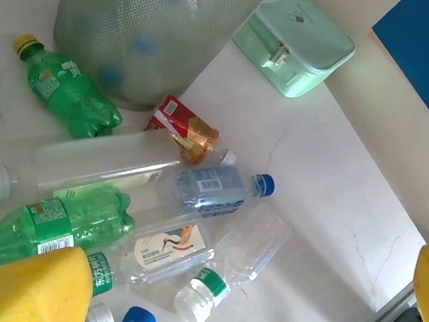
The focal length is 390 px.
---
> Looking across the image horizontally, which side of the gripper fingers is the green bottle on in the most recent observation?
left
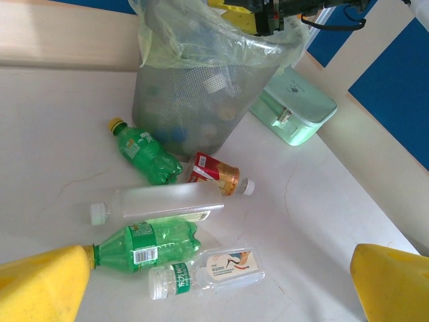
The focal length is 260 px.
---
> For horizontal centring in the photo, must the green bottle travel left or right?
right
